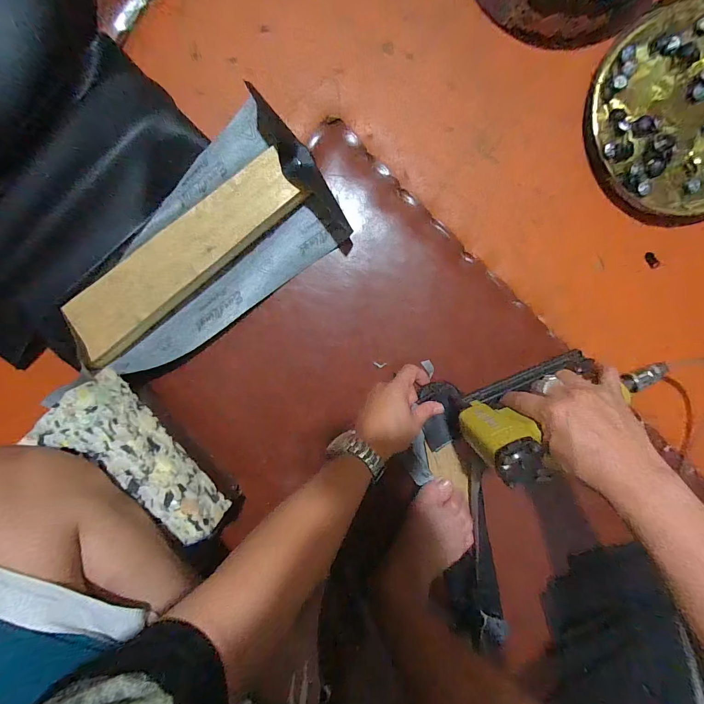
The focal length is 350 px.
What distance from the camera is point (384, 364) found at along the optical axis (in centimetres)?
49.9

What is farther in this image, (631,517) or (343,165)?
(343,165)

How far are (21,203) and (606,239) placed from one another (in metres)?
0.735

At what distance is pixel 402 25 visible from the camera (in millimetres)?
431

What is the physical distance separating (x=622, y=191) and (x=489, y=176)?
177 millimetres

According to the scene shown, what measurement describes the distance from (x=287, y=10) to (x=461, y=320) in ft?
1.465

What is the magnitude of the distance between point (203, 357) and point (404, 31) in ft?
1.608

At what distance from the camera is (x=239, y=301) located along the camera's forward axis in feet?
1.533

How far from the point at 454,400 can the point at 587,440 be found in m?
0.179

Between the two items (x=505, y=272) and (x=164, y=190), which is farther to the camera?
(x=505, y=272)

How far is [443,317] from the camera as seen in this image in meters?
0.497

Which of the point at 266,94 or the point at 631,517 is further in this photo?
the point at 266,94

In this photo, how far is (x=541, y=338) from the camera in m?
0.503

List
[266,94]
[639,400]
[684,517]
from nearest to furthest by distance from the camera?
[684,517], [266,94], [639,400]

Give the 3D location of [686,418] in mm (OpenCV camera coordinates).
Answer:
(495, 98, 518)

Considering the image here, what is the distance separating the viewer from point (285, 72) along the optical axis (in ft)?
1.438

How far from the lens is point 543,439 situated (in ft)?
1.183

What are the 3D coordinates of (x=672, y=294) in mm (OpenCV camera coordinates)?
(456, -82, 498)

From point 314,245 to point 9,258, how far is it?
0.370m

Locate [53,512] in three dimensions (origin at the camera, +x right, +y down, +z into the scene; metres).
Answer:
(-0.250, 0.135, 0.293)

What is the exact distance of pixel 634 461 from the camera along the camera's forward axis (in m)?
0.311

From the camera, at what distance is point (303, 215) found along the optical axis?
1.491 feet

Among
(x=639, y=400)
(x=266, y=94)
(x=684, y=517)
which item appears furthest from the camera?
(x=639, y=400)
